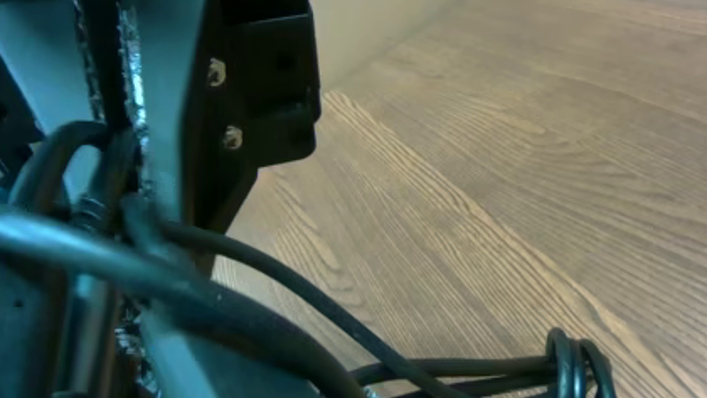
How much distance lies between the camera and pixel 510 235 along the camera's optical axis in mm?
530

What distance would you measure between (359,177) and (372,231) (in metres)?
0.120

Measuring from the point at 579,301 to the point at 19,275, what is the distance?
431mm

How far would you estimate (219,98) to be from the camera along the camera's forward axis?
0.158m

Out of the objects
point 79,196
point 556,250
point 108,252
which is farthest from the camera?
point 556,250

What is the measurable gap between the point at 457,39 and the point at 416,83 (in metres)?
0.122

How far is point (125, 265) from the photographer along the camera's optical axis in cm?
8.0

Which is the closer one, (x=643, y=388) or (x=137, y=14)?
(x=137, y=14)

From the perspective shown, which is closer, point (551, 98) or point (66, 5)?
point (66, 5)

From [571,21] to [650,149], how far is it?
33.4 cm

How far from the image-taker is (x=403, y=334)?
1.645 ft

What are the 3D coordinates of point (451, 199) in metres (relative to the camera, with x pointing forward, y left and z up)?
(0.613, -0.112, -0.002)

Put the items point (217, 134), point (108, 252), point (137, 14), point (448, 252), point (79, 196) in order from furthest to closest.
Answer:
point (448, 252), point (217, 134), point (137, 14), point (79, 196), point (108, 252)

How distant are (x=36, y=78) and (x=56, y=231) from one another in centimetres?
5.8

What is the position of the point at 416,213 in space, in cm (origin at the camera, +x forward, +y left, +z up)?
(62.5, -7.3, -1.7)

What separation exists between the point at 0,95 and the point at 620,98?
0.607 metres

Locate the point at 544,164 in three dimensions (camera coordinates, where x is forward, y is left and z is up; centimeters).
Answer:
(58.3, -20.7, 3.7)

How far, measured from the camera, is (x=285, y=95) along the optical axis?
6.79 inches

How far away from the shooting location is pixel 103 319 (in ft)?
0.315

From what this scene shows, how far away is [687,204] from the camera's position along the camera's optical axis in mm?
457

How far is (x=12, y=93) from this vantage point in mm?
149

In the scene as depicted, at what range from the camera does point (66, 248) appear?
0.262 feet

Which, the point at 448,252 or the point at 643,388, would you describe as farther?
the point at 448,252
